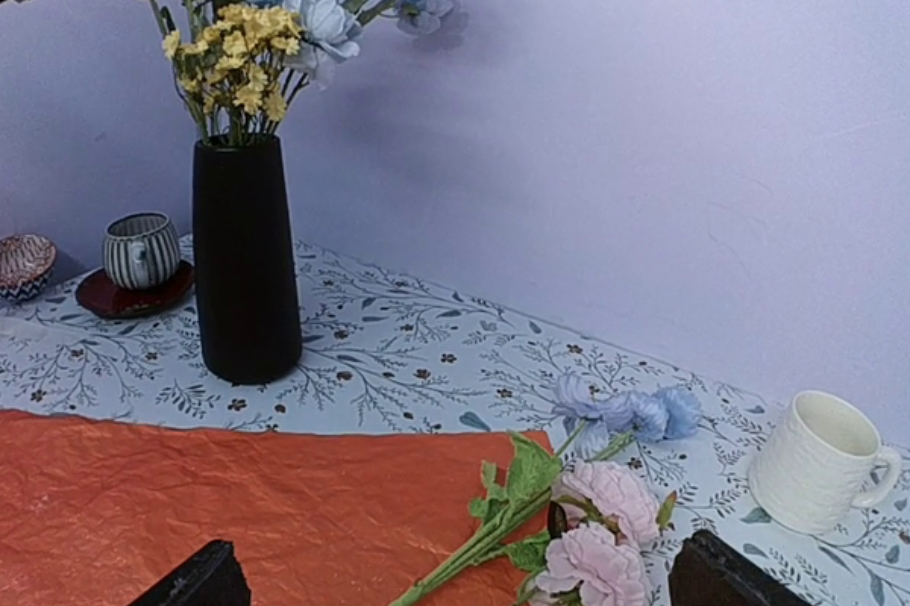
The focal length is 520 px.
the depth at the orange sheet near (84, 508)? 282 mm
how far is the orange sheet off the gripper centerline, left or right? 262 mm left
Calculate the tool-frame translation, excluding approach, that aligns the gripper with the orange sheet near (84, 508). 262 mm left / 162 mm down
